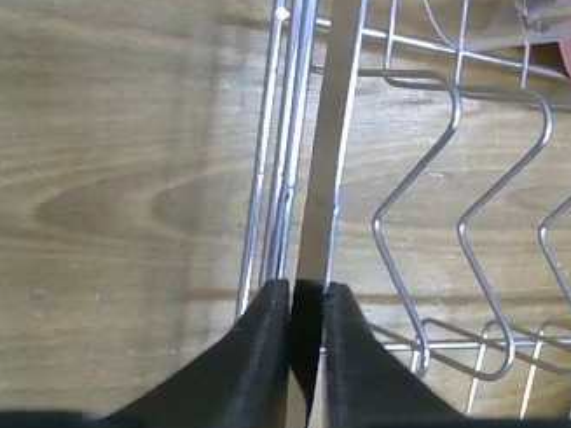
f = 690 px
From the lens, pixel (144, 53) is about 22 cm away.
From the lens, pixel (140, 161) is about 23 cm away.
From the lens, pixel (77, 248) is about 23 cm away.
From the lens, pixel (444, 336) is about 29 cm away.
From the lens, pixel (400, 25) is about 26 cm away.
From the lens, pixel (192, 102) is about 23 cm away.
